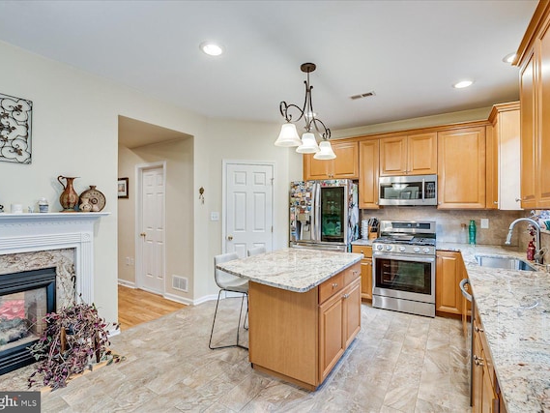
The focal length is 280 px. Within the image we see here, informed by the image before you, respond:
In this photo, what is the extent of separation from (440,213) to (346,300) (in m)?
2.33

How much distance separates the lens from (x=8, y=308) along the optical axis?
240 cm

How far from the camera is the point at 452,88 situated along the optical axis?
297 cm

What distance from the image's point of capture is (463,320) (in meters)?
2.72

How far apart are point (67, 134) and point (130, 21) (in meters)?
1.29

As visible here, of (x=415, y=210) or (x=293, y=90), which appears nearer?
(x=293, y=90)

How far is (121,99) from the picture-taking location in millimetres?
3056

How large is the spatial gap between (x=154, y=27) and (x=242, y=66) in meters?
0.78

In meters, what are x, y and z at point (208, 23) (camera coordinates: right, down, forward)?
(-0.47, -1.31, 1.99)

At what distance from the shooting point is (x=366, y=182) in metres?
4.03

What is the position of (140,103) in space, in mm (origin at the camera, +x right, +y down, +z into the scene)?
(-1546, -1196, 3238)

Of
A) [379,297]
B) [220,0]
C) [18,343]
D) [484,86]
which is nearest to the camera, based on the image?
[220,0]

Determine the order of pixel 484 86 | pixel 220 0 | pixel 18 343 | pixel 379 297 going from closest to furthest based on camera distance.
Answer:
pixel 220 0
pixel 18 343
pixel 484 86
pixel 379 297

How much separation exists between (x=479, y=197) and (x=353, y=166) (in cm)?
164

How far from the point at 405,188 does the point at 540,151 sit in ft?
7.75

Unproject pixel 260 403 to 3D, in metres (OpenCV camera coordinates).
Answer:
(-0.10, 1.36, 1.91)

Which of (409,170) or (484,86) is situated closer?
(484,86)

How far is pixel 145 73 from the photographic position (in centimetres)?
279

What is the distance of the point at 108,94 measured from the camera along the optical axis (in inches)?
116

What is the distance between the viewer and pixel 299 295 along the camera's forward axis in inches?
77.6

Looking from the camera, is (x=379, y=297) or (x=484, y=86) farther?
(x=379, y=297)

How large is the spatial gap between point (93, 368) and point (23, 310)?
2.73 ft

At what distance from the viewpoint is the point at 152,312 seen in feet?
11.9
